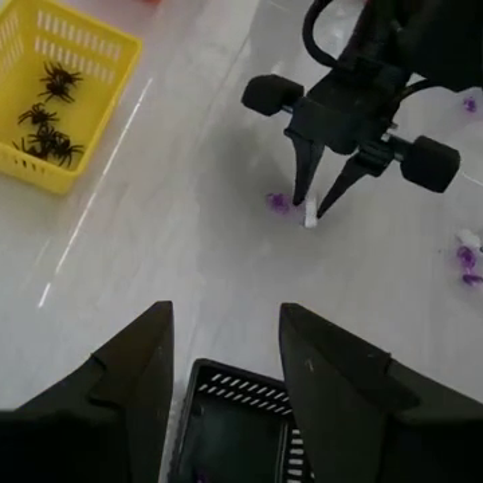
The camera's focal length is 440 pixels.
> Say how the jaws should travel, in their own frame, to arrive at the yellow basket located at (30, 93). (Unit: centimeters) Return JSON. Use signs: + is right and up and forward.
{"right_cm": -15.0, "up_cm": 5.2, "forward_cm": 30.3}
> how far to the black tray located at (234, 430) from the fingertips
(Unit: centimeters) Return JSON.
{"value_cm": 24.2}
